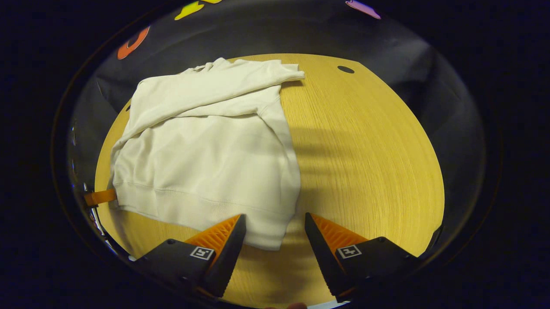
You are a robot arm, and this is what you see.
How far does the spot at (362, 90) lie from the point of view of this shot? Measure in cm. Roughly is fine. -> 26
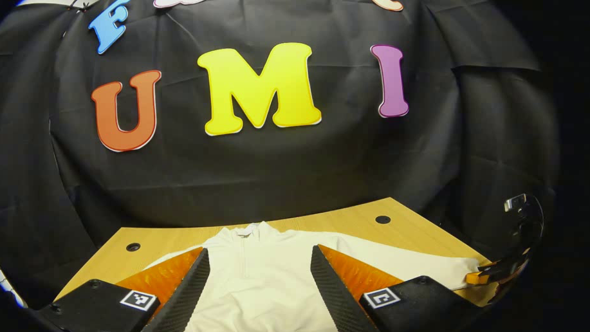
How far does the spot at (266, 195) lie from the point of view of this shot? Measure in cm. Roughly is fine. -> 63
